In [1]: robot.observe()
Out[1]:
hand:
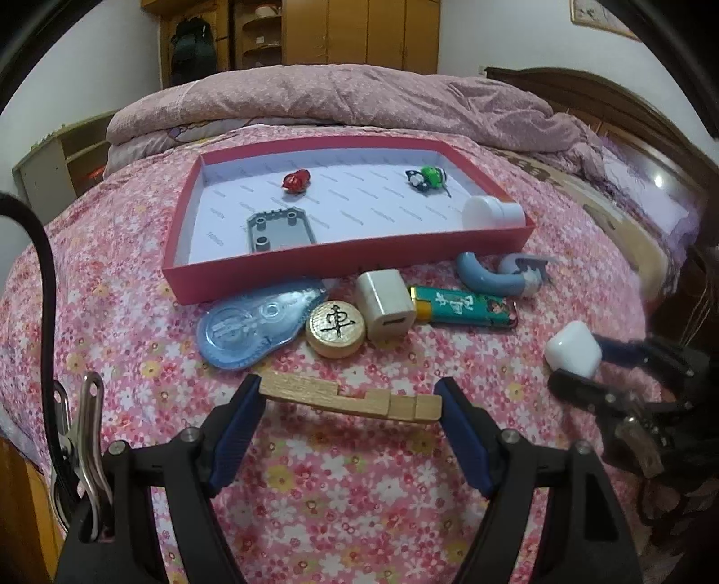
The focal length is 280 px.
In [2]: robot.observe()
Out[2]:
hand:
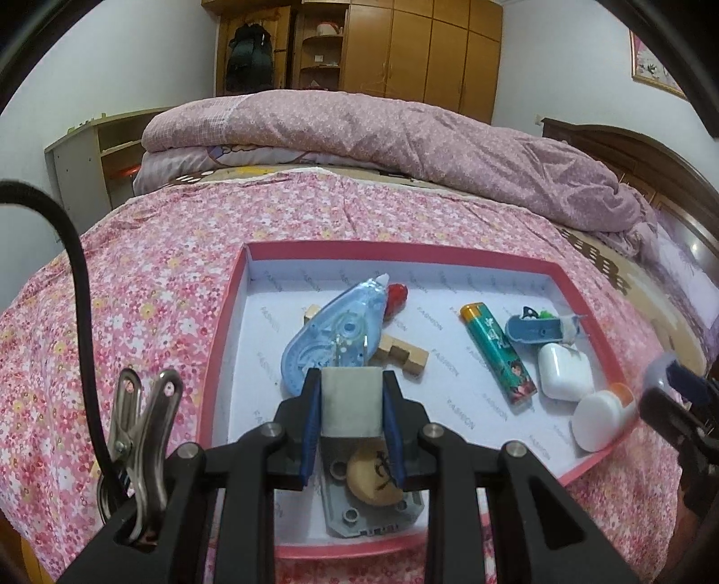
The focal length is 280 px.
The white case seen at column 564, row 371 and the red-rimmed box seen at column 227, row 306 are 219 mm apart.
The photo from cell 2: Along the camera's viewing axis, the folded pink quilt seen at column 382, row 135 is 548 mm out.
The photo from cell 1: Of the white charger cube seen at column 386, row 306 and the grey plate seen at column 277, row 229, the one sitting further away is the grey plate.
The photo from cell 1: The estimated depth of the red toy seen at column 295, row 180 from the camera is 217 mm.
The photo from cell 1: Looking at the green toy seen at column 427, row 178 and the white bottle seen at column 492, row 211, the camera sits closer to the white bottle.
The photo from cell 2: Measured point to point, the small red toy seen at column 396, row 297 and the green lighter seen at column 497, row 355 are 79 mm apart.
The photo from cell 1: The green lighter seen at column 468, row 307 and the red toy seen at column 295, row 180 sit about 172 mm from each other.
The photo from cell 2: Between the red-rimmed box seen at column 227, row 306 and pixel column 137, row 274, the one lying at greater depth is pixel column 137, row 274.
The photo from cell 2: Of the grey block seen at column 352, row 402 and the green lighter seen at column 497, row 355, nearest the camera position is the grey block.
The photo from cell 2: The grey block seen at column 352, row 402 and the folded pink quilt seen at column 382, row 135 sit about 628 mm from each other.
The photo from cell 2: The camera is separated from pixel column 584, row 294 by 226 mm.
